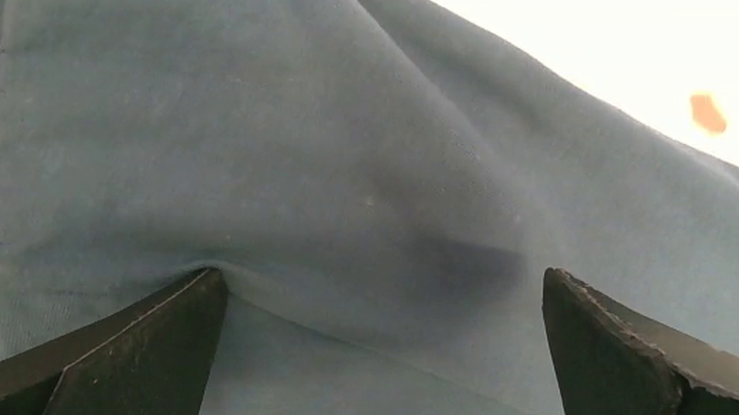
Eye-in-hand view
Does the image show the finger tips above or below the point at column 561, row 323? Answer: above
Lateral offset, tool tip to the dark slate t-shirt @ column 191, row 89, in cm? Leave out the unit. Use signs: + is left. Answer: +4.6
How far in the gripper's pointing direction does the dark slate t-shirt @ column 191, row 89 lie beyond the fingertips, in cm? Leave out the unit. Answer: 2.8
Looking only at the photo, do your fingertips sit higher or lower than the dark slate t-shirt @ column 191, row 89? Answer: lower
